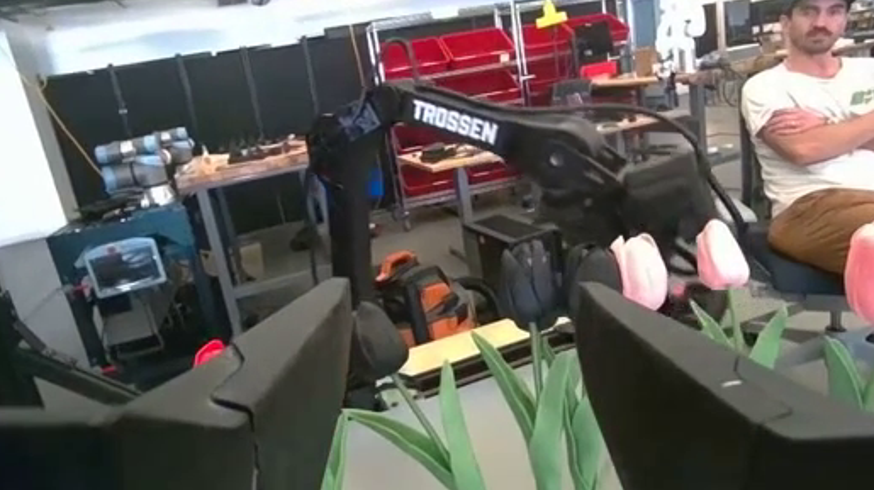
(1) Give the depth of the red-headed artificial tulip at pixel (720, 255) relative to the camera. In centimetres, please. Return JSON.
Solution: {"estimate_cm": 36.8}
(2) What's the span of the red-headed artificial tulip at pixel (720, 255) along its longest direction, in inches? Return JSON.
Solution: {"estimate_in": 1.9}
